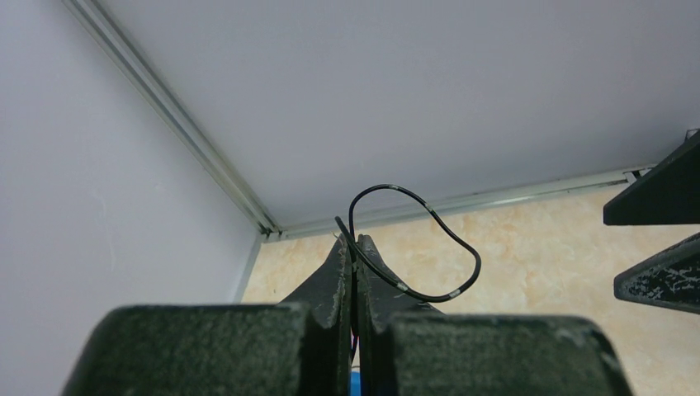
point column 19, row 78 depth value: 39.0 centimetres
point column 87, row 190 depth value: 43.7 centimetres
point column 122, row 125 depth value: 49.6 centimetres
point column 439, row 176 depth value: 61.4 centimetres
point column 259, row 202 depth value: 71.8 centimetres
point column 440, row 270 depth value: 50.8 centimetres
